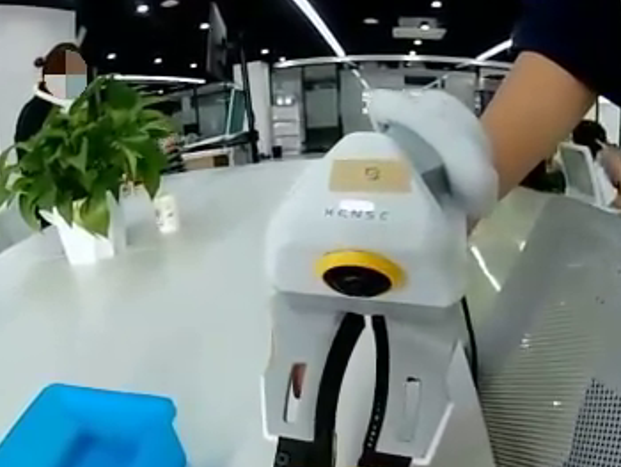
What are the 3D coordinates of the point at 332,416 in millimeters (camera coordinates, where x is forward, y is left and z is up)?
(146, -9, -77)

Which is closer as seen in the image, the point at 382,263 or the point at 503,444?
the point at 382,263

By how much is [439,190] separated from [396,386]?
80 mm

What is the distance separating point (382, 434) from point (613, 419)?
149 mm

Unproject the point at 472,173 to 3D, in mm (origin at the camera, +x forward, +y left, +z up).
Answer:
(114, -53, 21)

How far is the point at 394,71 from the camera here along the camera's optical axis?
5453 mm

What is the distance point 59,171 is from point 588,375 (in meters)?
0.718

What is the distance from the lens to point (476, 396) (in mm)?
247

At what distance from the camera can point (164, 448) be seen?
183 millimetres

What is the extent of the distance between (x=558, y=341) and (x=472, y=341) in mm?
98

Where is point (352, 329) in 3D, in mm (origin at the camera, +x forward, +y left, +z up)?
(165, -19, -43)

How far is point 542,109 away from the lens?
8.67 inches

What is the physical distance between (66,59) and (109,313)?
1.418 metres

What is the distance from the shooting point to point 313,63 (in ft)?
17.699

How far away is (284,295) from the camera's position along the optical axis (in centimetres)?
16.5

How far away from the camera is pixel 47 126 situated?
1.896ft

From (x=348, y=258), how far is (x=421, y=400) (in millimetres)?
72

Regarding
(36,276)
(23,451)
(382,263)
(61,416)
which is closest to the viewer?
(382,263)

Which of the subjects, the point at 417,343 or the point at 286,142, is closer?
the point at 417,343

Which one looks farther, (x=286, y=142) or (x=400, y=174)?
(x=286, y=142)

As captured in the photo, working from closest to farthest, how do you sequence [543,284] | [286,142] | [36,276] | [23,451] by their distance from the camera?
[23,451] < [543,284] < [36,276] < [286,142]

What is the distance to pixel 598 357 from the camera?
178 millimetres

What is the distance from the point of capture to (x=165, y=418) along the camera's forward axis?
190mm
